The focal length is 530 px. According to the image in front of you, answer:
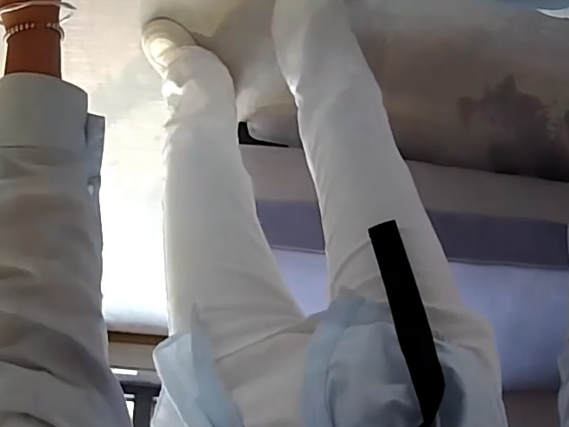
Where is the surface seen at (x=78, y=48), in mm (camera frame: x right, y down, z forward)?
(-484, -392, 1140)

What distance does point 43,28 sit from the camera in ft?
1.045

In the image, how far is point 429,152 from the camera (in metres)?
1.330

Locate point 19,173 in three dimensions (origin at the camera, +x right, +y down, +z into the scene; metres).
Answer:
(-0.162, -0.025, 0.295)

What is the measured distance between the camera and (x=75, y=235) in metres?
0.321

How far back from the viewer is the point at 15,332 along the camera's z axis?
28.1 centimetres

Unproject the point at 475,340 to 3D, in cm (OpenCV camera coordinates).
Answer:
(18.4, 12.0, 47.6)

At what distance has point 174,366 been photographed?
53.3 cm

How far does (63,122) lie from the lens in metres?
0.328

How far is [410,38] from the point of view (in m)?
1.090

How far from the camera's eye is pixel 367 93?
0.727 m

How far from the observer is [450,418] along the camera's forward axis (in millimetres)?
407
